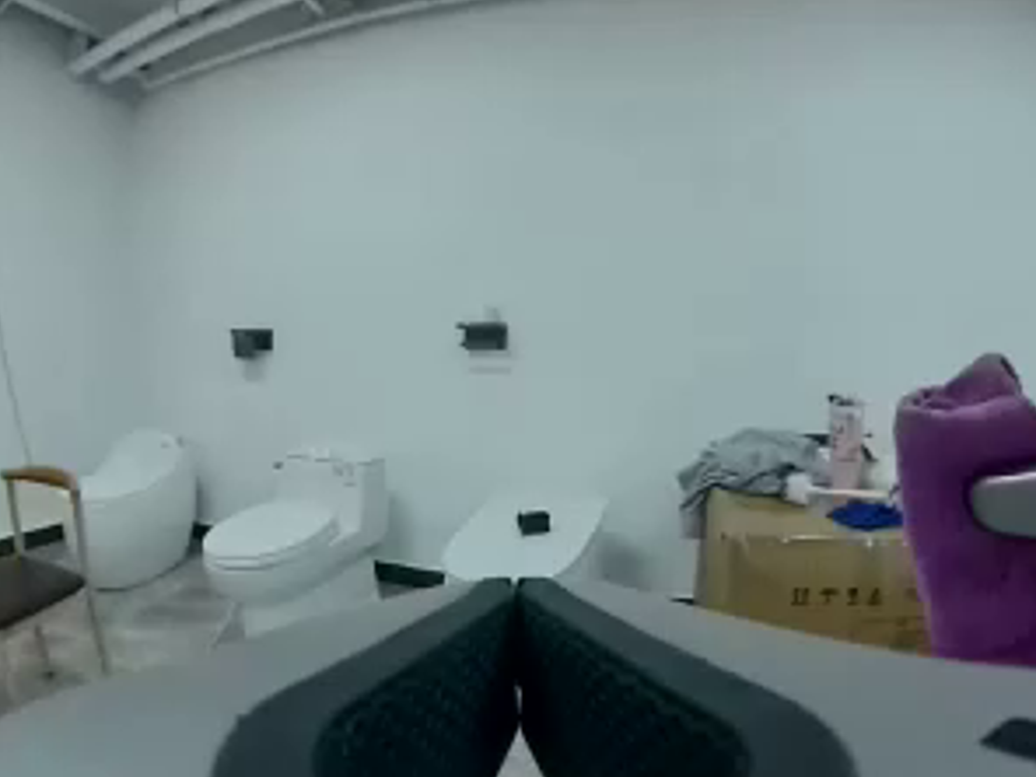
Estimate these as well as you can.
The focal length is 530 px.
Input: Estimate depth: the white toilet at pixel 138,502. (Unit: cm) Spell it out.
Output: One hundred eighty-nine centimetres
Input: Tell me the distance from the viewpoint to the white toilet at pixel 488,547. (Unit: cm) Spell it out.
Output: One hundred forty-one centimetres
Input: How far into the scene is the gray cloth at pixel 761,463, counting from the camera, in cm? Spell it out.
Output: One hundred thirty-four centimetres
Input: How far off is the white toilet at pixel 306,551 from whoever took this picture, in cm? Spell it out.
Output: One hundred fifty-one centimetres
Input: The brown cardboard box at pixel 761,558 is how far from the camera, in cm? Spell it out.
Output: Ninety-seven centimetres
